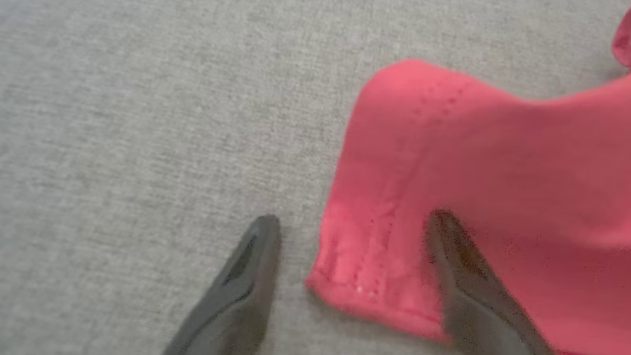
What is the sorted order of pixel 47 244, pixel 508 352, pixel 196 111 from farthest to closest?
pixel 196 111
pixel 47 244
pixel 508 352

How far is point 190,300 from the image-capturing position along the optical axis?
0.087 metres

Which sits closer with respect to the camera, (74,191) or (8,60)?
(74,191)

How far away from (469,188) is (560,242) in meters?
0.027

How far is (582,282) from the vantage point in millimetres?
94

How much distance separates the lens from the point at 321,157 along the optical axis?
0.110 meters

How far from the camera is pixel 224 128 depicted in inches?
4.41

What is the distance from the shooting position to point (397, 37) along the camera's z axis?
0.462 ft

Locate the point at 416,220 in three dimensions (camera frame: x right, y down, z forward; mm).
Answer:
(24, 10, 99)

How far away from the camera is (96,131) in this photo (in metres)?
0.108

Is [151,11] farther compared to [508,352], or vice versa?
[151,11]

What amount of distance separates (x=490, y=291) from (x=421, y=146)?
0.034 metres

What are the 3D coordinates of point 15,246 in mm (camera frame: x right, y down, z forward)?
(-63, 15, 91)

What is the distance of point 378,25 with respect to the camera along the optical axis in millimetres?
144

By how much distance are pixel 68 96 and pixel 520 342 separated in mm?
121

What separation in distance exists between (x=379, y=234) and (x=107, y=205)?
6.2 cm

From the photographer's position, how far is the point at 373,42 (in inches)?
5.44

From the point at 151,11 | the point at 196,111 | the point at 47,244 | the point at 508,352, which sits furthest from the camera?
the point at 151,11

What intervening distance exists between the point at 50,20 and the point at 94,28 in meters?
0.014

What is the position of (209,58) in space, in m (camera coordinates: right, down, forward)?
(-0.031, -0.035, 0.127)

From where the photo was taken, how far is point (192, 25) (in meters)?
0.134

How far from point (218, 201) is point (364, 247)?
3.6cm

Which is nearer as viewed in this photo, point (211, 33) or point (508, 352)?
point (508, 352)
